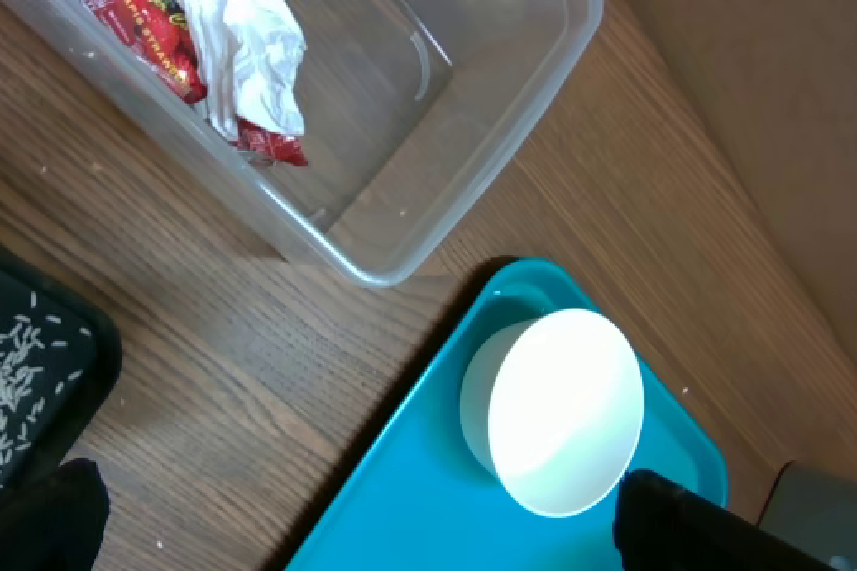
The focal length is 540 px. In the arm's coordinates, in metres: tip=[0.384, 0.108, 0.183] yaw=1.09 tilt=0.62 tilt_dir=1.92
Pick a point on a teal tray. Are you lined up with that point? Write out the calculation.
Teal tray: at (424, 530)
Spot straight below the gripper: (192, 362)
Offset right in the image ≈ 0.136 m
Offset up in the image ≈ -0.109 m
Image right, in the arm's axes = (cos(yaw), sin(yaw)) = (cos(1.09), sin(1.09)) = (0.462, 0.887)
Image up, in the arm's axes = (-sin(yaw), cos(yaw)) = (-0.887, 0.462)
Move = offset right · image right + offset up · image up = 0.136 · (0.462, 0.887) + (-0.109) · (-0.887, 0.462) = (0.160, 0.070) m
New position = tip + move = (0.384, 0.108) + (0.160, 0.070) = (0.544, 0.178) m
Length of the move = √(0.160² + 0.070²) = 0.175 m
Lined up (within 0.02 m)? 0.175 ≥ 0.02, so no
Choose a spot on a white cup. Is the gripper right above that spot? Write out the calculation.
White cup: at (553, 386)
Spot straight below the gripper: (192, 362)
Offset right in the image ≈ 0.220 m
Offset up in the image ≈ -0.023 m
Image right, in the arm's axes = (cos(yaw), sin(yaw)) = (cos(1.09), sin(1.09)) = (0.462, 0.887)
Image up, in the arm's axes = (-sin(yaw), cos(yaw)) = (-0.887, 0.462)
Move = offset right · image right + offset up · image up = 0.220 · (0.462, 0.887) + (-0.023) · (-0.887, 0.462) = (0.122, 0.185) m
New position = tip + move = (0.384, 0.108) + (0.122, 0.185) = (0.506, 0.293) m
Length of the move = √(0.122² + 0.185²) = 0.222 m
Lined up (within 0.02 m)? 0.222 ≥ 0.02, so no
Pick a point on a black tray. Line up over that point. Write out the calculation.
Black tray: at (9, 275)
Spot straight below the gripper: (192, 362)
Offset right in the image ≈ -0.077 m
Offset up in the image ≈ 0.041 m
Image right, in the arm's axes = (cos(yaw), sin(yaw)) = (cos(1.09), sin(1.09)) = (0.462, 0.887)
Image up, in the arm's axes = (-sin(yaw), cos(yaw)) = (-0.887, 0.462)
Move = offset right · image right + offset up · image up = -0.077 · (0.462, 0.887) + 0.041 · (-0.887, 0.462) = (-0.072, -0.049) m
New position = tip + move = (0.384, 0.108) + (-0.072, -0.049) = (0.312, 0.059) m
Length of the move = √((-0.072)² + (-0.049)²) = 0.087 m
Lined up to begin with (within 0.02 m)? 0.087 ≥ 0.02, so no
